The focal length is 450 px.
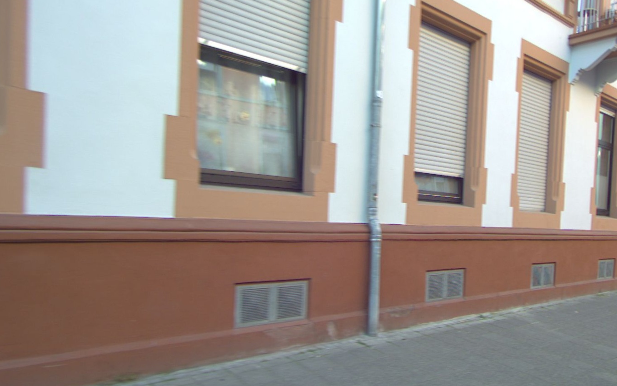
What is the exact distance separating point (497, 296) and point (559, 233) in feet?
6.86

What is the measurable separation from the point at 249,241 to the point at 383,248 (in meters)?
1.74

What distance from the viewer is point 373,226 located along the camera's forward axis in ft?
16.1

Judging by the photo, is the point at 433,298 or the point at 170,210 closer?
the point at 170,210

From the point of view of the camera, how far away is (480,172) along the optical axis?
629 cm

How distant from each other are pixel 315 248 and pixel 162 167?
164 centimetres

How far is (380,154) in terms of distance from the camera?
204 inches

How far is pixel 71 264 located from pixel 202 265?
963 millimetres

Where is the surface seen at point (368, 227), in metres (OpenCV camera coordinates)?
(0.65, 0.36, 4.83)

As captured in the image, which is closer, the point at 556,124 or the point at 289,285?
the point at 289,285

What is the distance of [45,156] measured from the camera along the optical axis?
329 cm

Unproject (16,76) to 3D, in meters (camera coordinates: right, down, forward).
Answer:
(-1.94, -0.74, 3.21)

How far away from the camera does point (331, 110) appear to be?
477 centimetres

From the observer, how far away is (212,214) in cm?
402

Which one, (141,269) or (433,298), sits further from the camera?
(433,298)

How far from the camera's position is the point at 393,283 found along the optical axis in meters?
5.19

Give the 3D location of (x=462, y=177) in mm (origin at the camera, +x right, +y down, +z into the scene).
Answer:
(2212, -220, 6286)

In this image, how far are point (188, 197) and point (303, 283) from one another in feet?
4.60

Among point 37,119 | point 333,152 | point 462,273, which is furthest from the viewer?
point 462,273

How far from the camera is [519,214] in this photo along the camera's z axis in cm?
692

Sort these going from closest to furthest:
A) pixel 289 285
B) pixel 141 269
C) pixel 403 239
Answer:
pixel 141 269, pixel 289 285, pixel 403 239

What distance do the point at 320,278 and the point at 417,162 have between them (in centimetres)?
218

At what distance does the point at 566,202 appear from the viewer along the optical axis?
7879mm
